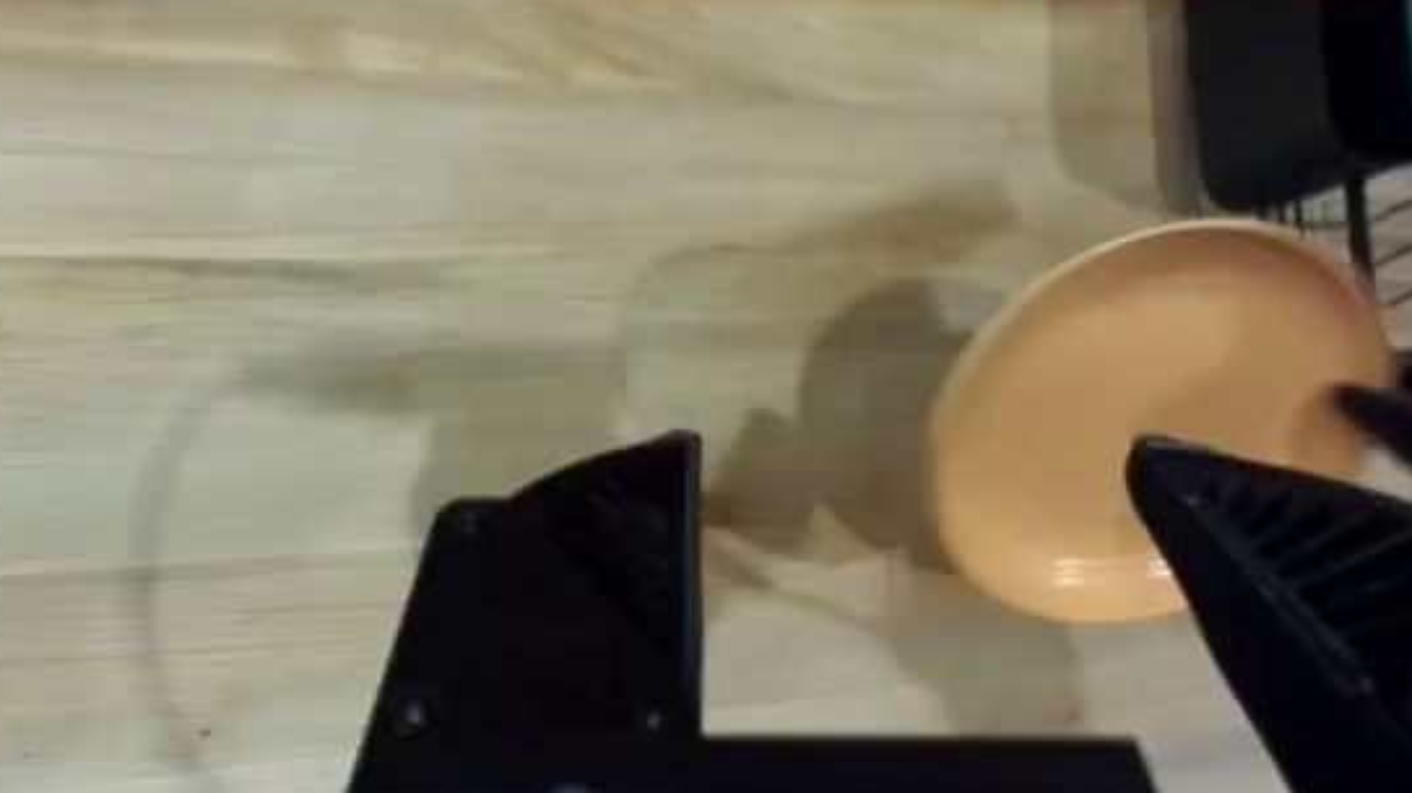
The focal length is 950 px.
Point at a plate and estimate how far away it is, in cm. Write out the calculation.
Location: (1127, 412)
Opposite edges: (954, 565), (1340, 261)
Apparent span = √((1340 - 954)² + (565 - 261)²) = 491 px
Actual span ≈ 17.6 cm
Distance = focal length · actual span / apparent span = 950 · 17.6 / 491 = 34.1 cm
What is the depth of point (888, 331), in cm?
52.3
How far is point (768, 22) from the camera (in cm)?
51.4
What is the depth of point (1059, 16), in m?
0.566
